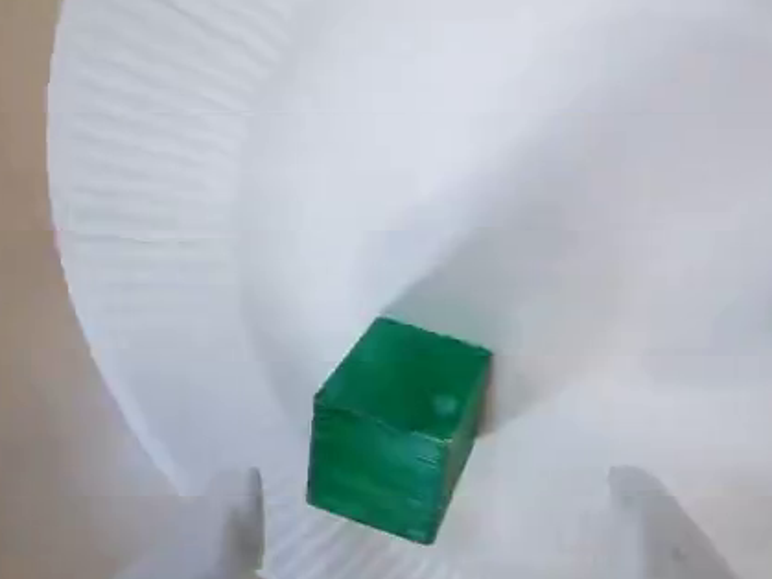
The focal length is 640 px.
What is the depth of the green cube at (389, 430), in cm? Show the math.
Actual size ≈ 3.2 cm
Endpoints: (359, 522), (424, 328)
Size in the image = √((424 − 359)² + (522 − 328)²) = 205 px
Depth = focal length × actual size ÷ size in the image = 640 × 3.2 ÷ 205 = 10.0 cm
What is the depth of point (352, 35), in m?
0.097
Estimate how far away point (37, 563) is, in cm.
18.1
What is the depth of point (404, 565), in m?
0.135
